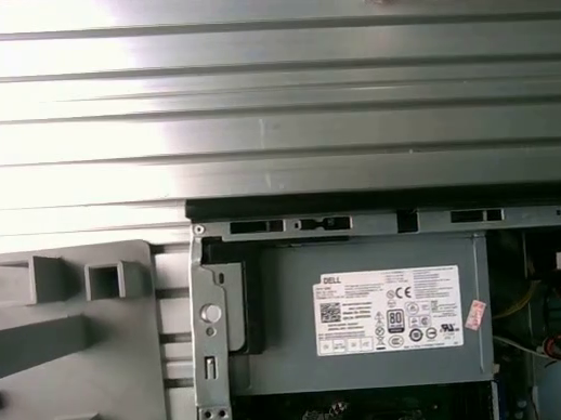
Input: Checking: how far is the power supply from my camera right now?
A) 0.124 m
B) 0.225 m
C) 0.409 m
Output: B
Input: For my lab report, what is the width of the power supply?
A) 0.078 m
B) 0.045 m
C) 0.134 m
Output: A
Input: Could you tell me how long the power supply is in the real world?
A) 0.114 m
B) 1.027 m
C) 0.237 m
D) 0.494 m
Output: A
